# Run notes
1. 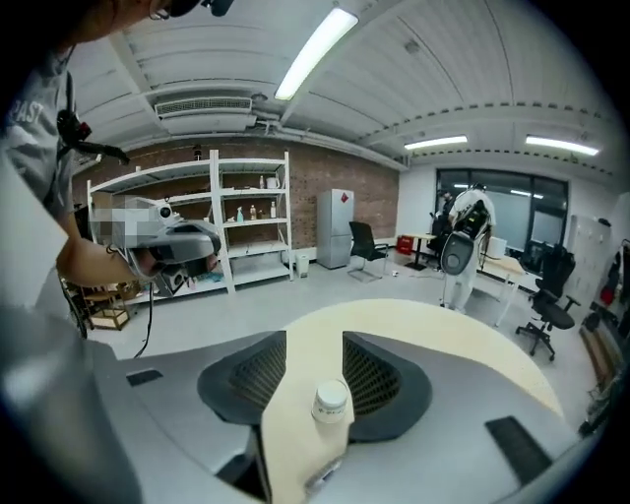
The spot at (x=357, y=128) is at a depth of 2.50 metres.
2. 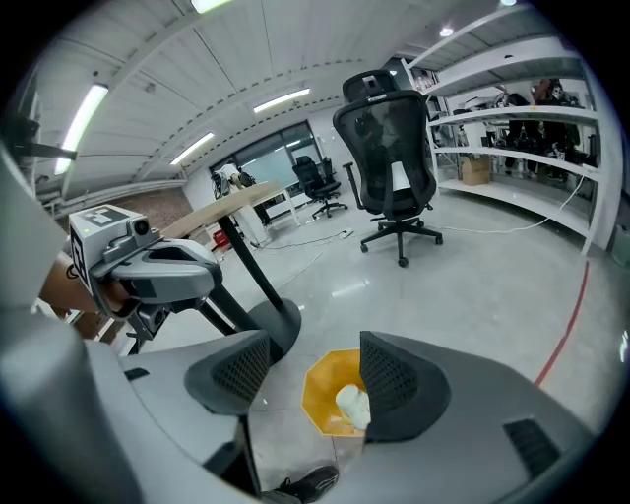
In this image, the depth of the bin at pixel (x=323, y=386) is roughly 0.36 metres.
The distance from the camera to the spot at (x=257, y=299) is 1.34 metres.
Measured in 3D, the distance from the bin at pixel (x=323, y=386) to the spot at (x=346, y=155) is 5.21 metres.
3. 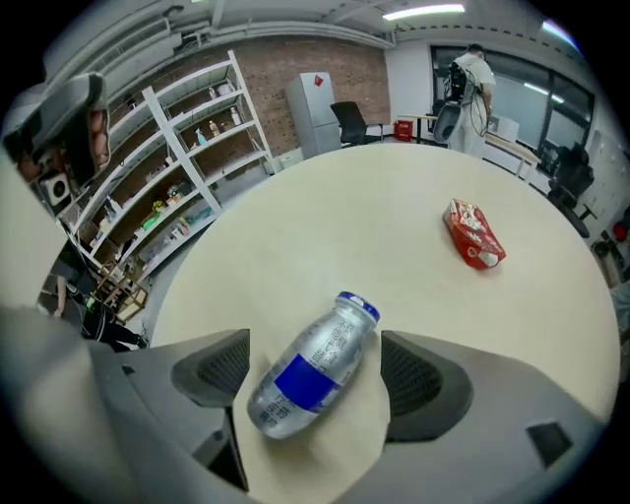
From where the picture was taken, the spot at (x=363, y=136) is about 1.64 metres away.
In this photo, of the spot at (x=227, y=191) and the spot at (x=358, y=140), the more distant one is the spot at (x=227, y=191).
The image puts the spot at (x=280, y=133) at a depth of 2.18 metres.
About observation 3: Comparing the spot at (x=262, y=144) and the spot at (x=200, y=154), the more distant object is the spot at (x=262, y=144).
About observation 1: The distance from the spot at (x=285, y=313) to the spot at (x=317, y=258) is 1.79 metres.
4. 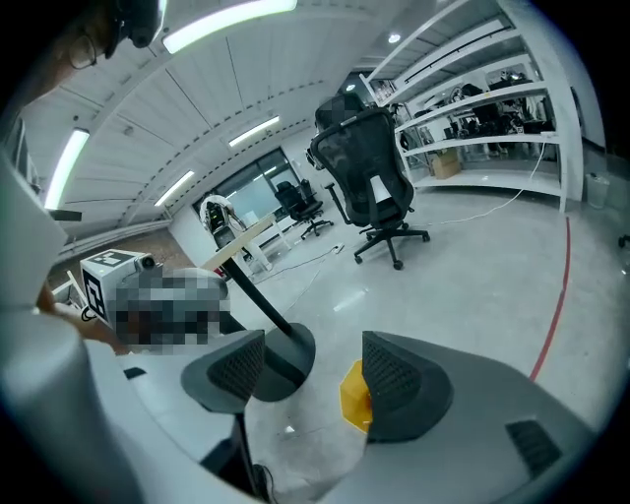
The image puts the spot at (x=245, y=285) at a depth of 0.84 metres.
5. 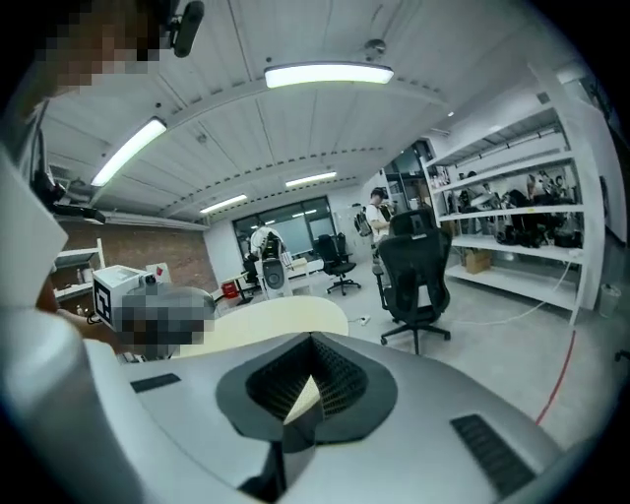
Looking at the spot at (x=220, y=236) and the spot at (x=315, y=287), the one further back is the spot at (x=220, y=236).
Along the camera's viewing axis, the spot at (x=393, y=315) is 1.10 metres out.
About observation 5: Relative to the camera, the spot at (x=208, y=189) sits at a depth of 2.94 metres.
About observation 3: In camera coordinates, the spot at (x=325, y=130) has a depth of 2.02 metres.
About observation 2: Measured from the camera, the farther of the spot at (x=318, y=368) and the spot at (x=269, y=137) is the spot at (x=269, y=137).
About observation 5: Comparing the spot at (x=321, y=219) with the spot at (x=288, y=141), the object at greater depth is the spot at (x=321, y=219).
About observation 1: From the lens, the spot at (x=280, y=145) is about 2.45 metres away.
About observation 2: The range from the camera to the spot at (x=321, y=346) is 0.72 metres.
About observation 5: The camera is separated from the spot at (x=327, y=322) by 0.72 metres.
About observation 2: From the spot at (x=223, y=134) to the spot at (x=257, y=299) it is 4.79 metres.
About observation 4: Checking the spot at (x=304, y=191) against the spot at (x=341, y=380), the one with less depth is the spot at (x=341, y=380).
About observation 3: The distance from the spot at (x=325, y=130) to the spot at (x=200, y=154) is 2.03 metres.
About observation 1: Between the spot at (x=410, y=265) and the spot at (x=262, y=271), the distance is 3.36 metres.
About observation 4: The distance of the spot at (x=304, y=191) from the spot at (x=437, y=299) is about 4.12 metres.
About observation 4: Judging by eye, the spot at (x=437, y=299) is 0.67 metres from the camera.
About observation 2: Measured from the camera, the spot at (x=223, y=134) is 3.19 metres away.
